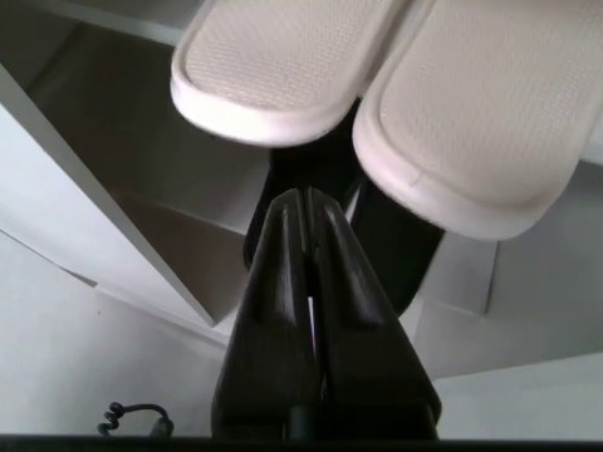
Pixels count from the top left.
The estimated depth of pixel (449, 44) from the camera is 8 inches.
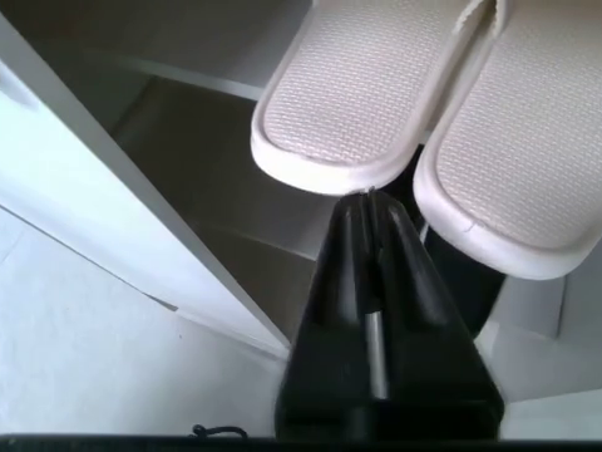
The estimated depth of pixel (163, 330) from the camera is 33 inches.
